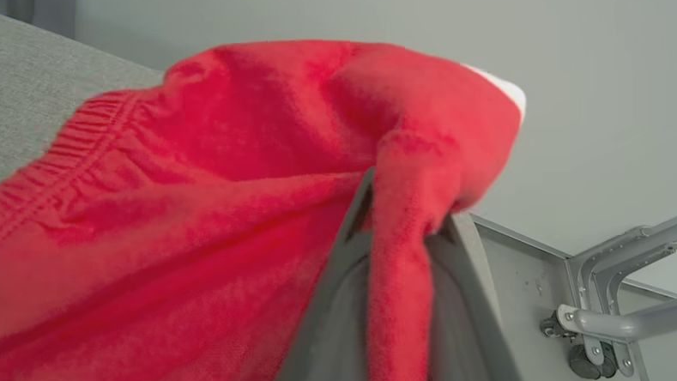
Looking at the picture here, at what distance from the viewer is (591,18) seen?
45.2 centimetres

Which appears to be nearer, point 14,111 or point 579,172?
point 14,111

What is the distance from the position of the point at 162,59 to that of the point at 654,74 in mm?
658

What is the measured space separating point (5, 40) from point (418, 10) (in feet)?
1.23

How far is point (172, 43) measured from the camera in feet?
1.78

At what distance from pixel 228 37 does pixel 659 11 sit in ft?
1.72

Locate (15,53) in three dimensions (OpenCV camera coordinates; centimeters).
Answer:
(-17.2, -7.4, 24.2)

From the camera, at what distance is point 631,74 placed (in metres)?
0.51

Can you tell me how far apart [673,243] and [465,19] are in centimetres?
59.7

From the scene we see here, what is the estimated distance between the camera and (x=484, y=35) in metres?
0.49

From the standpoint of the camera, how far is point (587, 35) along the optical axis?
47.0cm

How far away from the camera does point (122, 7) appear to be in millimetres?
507

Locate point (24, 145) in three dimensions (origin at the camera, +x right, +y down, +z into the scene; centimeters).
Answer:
(-14.3, -2.1, 21.1)

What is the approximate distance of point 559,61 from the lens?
50.7 centimetres

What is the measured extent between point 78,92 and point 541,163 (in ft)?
2.14

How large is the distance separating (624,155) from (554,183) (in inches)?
4.89

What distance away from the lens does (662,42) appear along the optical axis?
463 millimetres

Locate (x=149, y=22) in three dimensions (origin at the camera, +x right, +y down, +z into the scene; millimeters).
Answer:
(-224, -202, 522)

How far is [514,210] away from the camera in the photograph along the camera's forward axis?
0.80 meters
